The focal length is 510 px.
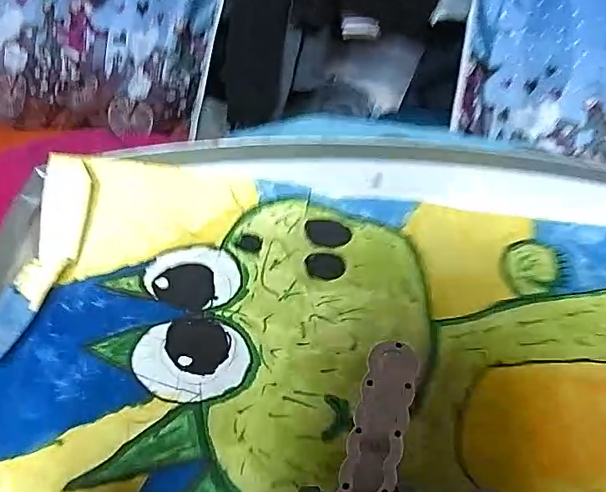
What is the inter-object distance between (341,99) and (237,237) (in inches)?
43.39

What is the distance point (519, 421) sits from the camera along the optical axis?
189 millimetres

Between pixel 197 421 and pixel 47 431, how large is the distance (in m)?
0.07

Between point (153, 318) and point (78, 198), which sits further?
point (78, 198)

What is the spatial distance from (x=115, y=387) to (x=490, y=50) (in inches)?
31.75

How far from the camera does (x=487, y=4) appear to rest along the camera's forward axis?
2.476 feet

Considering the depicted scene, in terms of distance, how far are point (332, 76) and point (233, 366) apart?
0.90 metres

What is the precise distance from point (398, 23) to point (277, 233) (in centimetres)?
82.9

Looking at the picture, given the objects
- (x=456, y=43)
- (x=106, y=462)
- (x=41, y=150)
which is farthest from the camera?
(x=456, y=43)

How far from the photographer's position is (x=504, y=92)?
2.709 feet

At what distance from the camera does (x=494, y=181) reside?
26.8cm

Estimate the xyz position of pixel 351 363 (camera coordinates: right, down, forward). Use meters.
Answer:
(0.020, 0.049, 0.210)

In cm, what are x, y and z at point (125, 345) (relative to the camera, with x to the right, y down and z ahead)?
(-8.1, 4.2, 22.1)

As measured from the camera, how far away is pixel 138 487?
176 mm

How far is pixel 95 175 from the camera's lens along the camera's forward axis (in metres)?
0.26

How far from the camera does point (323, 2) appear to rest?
83.2 centimetres

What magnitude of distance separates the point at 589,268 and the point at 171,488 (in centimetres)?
23.2

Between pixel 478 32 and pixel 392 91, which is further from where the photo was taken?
pixel 392 91

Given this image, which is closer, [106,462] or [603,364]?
[106,462]

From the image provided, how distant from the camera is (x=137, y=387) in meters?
0.21

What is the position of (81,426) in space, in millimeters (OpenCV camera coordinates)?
(-96, 71, 194)

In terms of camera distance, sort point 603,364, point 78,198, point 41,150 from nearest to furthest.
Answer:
point 603,364
point 78,198
point 41,150

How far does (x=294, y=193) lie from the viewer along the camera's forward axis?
27.6 cm
